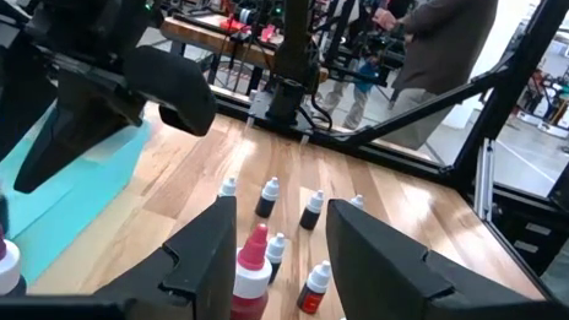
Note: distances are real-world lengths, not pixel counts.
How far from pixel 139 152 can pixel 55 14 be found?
23.8 centimetres

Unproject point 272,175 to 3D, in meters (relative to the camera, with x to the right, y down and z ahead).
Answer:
(-0.019, 0.023, 0.595)

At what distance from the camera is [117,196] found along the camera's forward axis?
1.359 ft

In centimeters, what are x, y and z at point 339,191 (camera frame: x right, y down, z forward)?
(8.2, 4.9, 62.3)

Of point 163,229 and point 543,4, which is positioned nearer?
point 163,229

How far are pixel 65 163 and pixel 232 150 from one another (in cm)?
40.6

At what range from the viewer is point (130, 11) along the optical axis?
0.771 ft

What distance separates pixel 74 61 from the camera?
0.21 m

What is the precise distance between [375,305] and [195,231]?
0.126 feet

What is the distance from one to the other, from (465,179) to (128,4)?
0.74 meters

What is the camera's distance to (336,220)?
0.10m

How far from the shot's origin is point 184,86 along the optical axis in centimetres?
20.8

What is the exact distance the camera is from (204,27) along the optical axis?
123.6cm

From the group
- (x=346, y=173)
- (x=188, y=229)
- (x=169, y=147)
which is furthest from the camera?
(x=346, y=173)

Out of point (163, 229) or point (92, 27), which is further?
point (163, 229)

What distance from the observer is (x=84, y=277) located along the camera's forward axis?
0.30 meters

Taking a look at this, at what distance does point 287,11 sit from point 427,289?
23.99 inches

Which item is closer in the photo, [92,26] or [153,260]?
[153,260]

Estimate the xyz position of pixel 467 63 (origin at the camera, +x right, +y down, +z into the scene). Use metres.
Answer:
(0.792, -0.423, 1.774)

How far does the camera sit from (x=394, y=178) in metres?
0.76

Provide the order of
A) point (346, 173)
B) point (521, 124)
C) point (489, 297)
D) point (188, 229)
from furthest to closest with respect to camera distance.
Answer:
point (521, 124)
point (346, 173)
point (188, 229)
point (489, 297)

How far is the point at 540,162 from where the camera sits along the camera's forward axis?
3.29m

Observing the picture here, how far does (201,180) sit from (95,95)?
29.5cm
